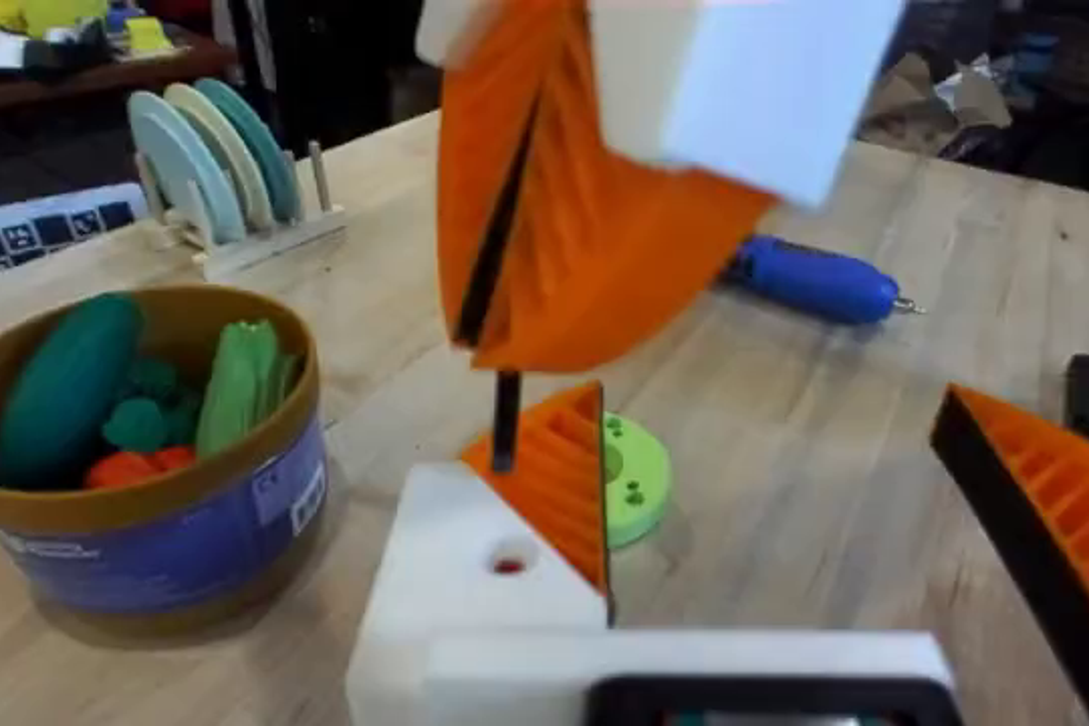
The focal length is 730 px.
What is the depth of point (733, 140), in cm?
8.7
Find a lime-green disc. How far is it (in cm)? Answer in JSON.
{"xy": [636, 456], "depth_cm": 38.8}
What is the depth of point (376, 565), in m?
0.345
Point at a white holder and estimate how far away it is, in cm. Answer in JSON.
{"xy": [218, 259], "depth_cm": 54.1}
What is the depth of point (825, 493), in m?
0.407
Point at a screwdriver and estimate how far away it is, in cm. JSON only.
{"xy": [815, 281], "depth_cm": 53.4}
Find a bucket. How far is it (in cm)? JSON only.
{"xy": [156, 555], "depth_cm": 26.5}
